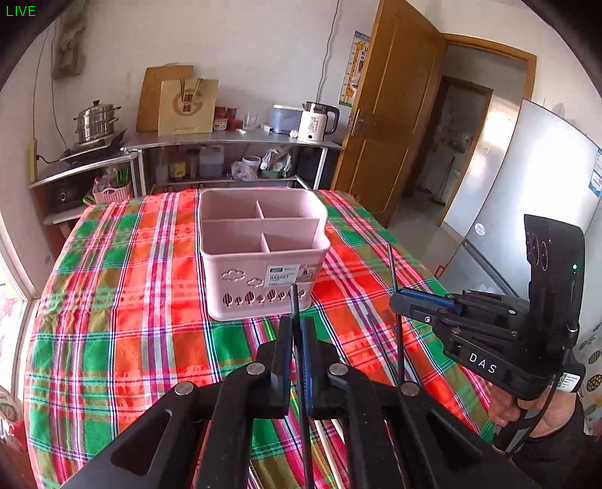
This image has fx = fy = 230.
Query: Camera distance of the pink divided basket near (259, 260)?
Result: I'd say 24.1cm.
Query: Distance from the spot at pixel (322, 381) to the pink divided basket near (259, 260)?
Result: Close to 18.0cm.
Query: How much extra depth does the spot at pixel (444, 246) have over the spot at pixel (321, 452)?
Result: Just about 203.7cm.
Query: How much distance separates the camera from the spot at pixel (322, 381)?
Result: I'd estimate 7.3cm.
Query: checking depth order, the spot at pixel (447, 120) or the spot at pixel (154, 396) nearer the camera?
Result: The spot at pixel (154, 396) is closer to the camera.
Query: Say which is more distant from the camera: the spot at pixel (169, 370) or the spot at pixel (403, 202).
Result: The spot at pixel (403, 202) is further away.
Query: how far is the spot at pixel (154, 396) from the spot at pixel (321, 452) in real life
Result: I get 18.9cm.
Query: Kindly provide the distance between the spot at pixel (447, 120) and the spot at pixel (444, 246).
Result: 211.0cm or so.
